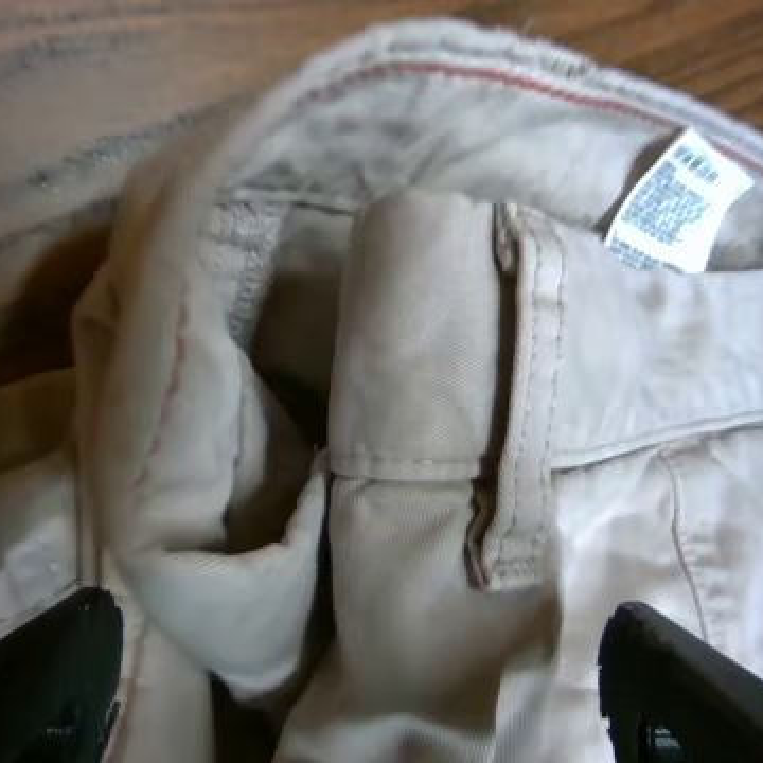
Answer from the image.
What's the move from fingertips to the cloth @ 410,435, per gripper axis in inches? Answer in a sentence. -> The three-part move needed to put the fingertips on the cloth @ 410,435 is 0.3 inches to the right, 0.9 inches up and 0.5 inches forward.
